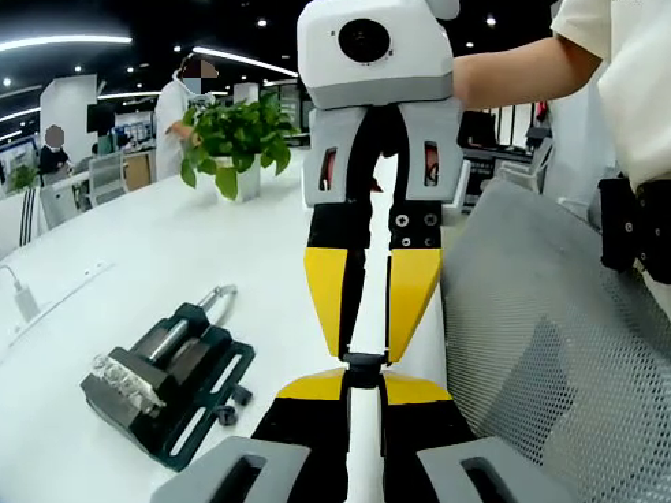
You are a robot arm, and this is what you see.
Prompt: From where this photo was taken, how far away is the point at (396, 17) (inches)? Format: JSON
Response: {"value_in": 3.5}

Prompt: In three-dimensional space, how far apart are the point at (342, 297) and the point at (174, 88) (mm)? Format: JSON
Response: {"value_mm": 1722}

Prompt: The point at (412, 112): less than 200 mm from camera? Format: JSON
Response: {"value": true}

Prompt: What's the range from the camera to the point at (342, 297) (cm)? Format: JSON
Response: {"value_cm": 11.8}

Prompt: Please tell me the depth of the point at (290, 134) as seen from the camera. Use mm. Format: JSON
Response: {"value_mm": 732}

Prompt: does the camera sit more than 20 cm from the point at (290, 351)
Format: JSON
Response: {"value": true}

